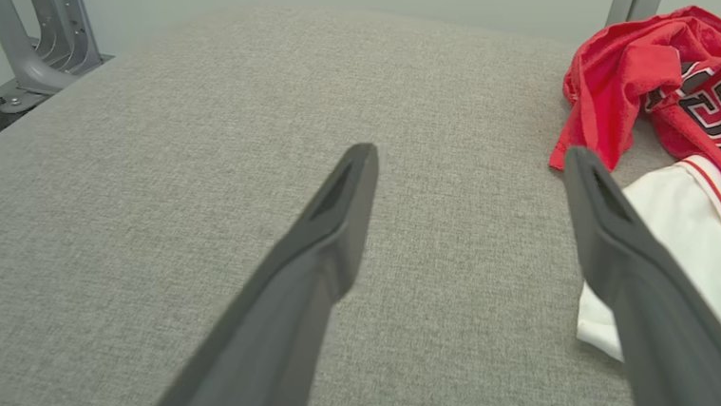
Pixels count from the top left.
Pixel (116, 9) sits 93.3 centimeters from the camera.
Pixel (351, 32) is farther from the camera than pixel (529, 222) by 18.8 centimeters.
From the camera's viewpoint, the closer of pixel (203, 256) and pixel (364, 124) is pixel (203, 256).
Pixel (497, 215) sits 25.3 centimeters from the camera.
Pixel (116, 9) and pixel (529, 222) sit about 96.0 centimeters from each other.
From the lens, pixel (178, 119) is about 32.6 centimeters away.
